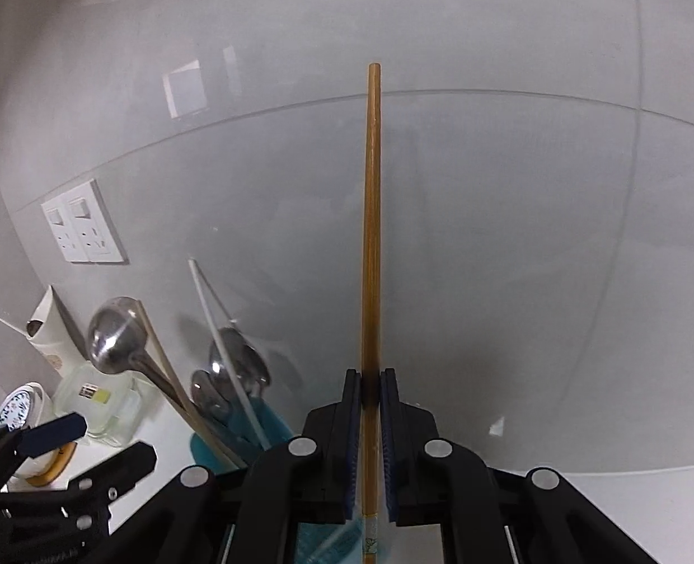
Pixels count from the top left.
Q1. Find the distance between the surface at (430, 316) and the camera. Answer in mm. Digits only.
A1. 204

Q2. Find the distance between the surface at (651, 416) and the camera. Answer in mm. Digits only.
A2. 184

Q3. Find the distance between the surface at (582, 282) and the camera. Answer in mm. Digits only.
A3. 154

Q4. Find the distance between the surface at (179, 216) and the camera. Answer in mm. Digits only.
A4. 228

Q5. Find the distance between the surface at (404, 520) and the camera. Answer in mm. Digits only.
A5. 64

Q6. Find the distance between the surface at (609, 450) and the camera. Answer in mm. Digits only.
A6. 223

